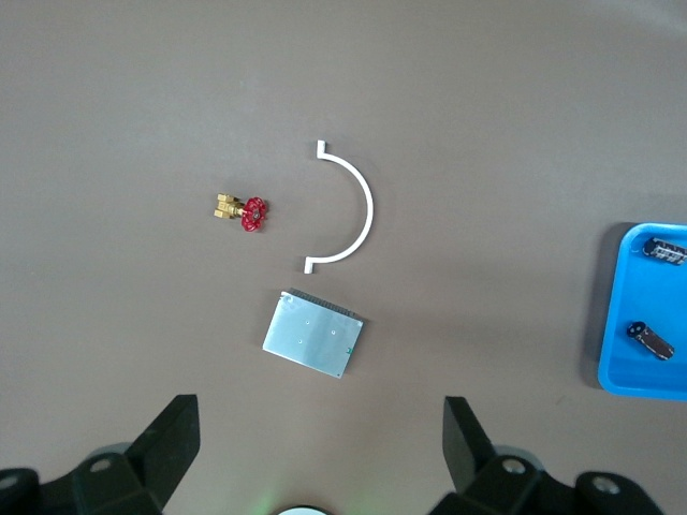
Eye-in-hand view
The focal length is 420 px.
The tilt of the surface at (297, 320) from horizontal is 0 deg.
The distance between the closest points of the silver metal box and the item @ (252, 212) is 4.0 in.
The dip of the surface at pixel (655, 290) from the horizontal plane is 1 deg.
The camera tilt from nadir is 9 deg.
